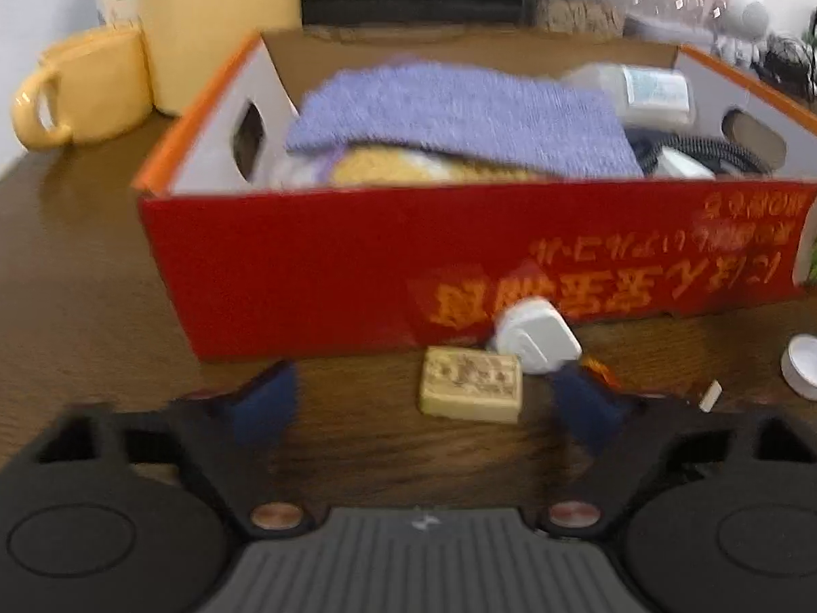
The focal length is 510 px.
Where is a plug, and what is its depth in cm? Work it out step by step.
Position in the image: (536, 333)
Endpoints: (512, 355), (564, 319)
Span in the image = sqrt((564 - 512)^2 + (355 - 319)^2) = 63 px
Physical span: about 2.2 cm
Depth = focal length * physical span / span in the image = 510 * 2.2 / 63 = 17.8 cm
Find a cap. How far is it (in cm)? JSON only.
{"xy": [812, 367], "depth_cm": 16.2}
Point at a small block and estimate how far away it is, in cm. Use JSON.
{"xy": [473, 384], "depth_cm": 15.6}
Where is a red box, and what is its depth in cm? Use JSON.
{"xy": [363, 271], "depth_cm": 15.3}
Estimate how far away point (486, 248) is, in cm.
15.4
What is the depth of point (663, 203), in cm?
15.3
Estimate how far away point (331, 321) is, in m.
0.165
